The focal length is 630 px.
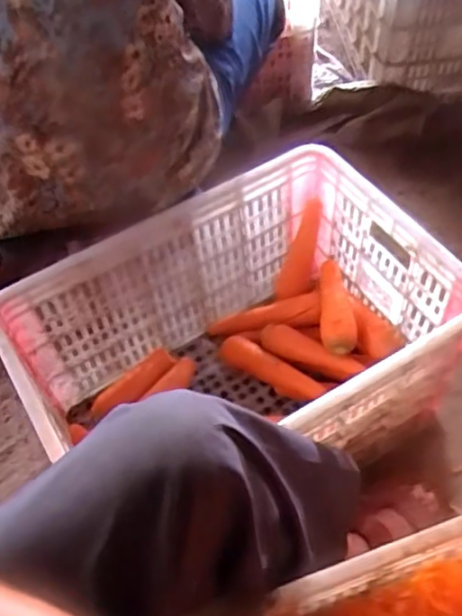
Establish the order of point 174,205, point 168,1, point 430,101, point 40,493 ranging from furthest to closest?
point 430,101 > point 174,205 > point 168,1 > point 40,493

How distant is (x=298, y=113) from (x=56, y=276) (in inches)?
30.90

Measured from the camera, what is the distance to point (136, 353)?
989mm

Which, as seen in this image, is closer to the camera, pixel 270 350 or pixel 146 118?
pixel 146 118

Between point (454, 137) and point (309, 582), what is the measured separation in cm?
104.5

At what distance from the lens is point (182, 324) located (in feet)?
3.400

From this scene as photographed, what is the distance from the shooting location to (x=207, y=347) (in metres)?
1.038

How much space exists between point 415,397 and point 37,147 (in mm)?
568

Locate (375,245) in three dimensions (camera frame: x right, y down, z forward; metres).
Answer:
(0.204, -0.088, 0.891)

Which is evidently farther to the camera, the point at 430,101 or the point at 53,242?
the point at 430,101

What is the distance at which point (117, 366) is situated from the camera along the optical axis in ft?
3.228

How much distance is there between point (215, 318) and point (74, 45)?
50.9cm

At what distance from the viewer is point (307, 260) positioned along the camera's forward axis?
40.74 inches

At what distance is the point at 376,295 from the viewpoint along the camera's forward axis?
3.081 ft

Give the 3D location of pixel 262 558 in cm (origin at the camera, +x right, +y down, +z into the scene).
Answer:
(2.5, 19.8, 49.5)

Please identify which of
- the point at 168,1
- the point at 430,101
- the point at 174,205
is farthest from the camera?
the point at 430,101

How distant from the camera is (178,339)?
1.052 metres

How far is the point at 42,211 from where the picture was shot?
32.24 inches

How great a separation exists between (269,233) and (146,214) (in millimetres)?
221

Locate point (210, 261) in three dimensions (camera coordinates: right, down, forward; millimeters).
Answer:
(-31, -71, 966)

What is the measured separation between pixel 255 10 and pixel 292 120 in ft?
1.046

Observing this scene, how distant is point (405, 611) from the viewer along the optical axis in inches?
24.04

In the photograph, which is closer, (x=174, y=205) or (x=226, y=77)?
(x=174, y=205)
